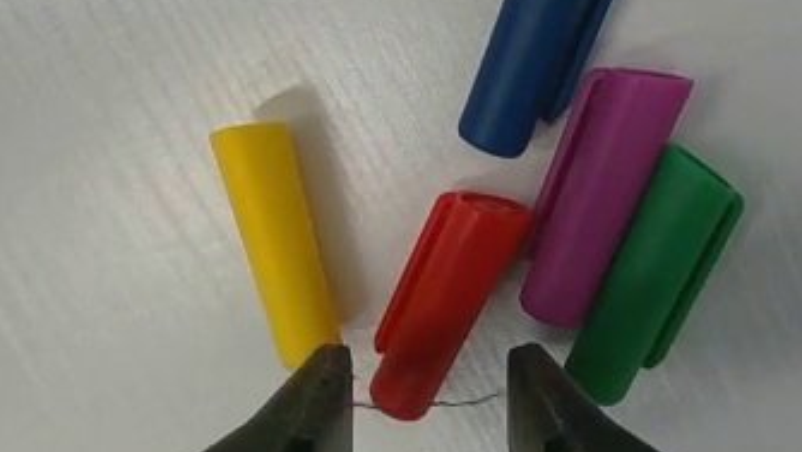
Q1. If a person has spotted the red cap at <471, 241>, is looking rightward in the picture the right advice for finding the green cap at <690, 210>? Format: JSON
A1. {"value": "yes"}

Q2. Which thirds line would the green cap at <690, 210> have to cross the centre of the frame to reach: left or right? Format: JSON
A2. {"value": "left"}

Q3. Suppose a light puff of air blows the red cap at <471, 241> slightly toward the camera's right. Do the red cap at <471, 241> and the yellow cap at <258, 162> end up further apart or closer together? Format: JSON
A3. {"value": "further apart"}

Q4. To retreat from the yellow cap at <258, 162>, should a gripper at the image's centre head left or right in the picture? Format: JSON
A4. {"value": "right"}

Q5. Does the right half of the photo contain more or less of the purple cap at <625, 114> than the left half? Format: JSON
A5. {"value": "more"}

